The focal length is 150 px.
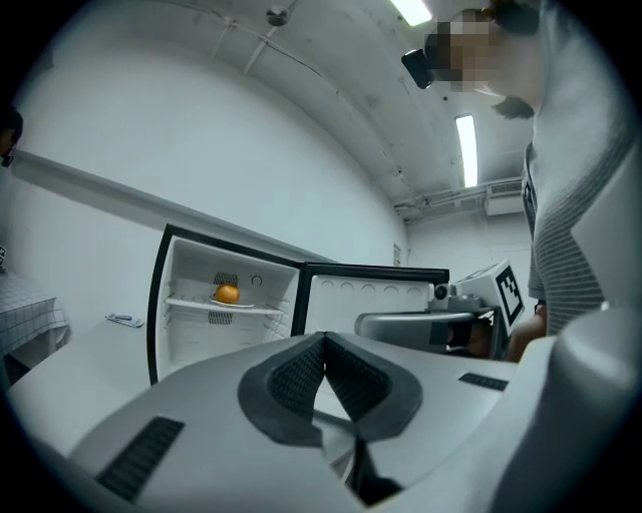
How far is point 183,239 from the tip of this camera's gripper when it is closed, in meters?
0.389

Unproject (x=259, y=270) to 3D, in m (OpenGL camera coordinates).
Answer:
(-0.260, -0.058, -0.608)

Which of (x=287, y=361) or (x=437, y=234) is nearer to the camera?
(x=287, y=361)

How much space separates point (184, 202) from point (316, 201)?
3.682 ft

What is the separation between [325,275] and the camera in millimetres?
450

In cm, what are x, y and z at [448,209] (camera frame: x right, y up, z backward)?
(299.0, 109.2, -284.3)

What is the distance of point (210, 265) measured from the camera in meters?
0.479

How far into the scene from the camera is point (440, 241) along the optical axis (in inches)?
115.27

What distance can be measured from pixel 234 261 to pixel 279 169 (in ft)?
3.570

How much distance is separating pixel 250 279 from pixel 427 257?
144.06 inches

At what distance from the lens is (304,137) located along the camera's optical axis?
1.424m

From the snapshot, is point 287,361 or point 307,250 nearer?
point 287,361

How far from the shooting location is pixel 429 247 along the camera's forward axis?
3.056 m

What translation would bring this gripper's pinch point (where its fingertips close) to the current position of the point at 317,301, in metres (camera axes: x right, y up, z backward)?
(-0.019, -0.080, -0.326)

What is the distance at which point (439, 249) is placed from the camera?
9.520 feet

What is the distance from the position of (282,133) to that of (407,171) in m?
2.182

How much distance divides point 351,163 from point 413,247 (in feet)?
8.146

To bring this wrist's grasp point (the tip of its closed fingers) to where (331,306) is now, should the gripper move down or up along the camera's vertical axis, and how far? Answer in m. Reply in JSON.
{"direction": "down", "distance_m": 0.089}

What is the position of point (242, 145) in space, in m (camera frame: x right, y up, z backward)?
(-0.634, 0.892, -0.974)

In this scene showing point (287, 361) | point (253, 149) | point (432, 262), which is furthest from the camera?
point (432, 262)

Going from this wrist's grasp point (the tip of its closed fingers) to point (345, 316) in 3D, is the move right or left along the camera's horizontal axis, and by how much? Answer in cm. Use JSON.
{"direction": "right", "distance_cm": 5.9}

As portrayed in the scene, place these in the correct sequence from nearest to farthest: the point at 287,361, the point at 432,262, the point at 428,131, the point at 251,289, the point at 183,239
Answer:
the point at 287,361, the point at 183,239, the point at 251,289, the point at 428,131, the point at 432,262

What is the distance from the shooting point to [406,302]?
343mm

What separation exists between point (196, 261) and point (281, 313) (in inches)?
13.95

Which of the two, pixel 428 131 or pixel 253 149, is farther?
pixel 428 131

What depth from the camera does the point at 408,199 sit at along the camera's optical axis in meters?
2.713

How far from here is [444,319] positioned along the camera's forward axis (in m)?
0.088
